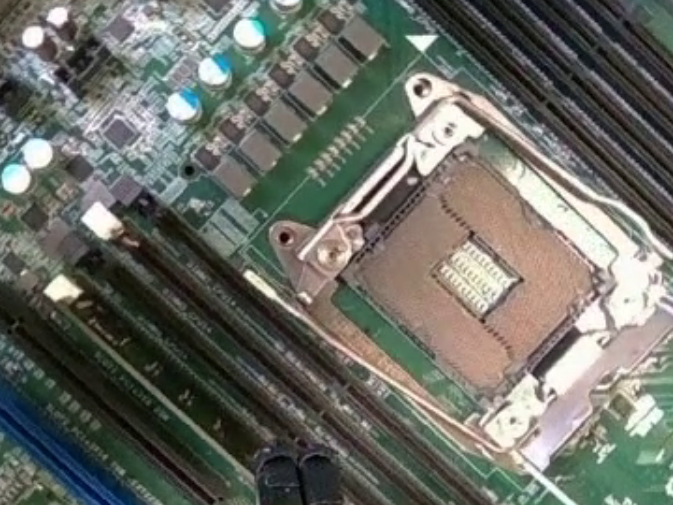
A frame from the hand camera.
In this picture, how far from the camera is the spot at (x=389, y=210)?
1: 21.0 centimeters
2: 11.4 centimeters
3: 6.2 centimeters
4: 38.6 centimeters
1

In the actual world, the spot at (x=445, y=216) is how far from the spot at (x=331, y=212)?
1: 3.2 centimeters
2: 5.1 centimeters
1

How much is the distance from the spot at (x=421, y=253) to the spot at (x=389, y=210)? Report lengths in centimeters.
1.5 centimeters

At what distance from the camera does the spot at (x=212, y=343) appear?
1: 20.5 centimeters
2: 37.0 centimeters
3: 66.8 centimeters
1

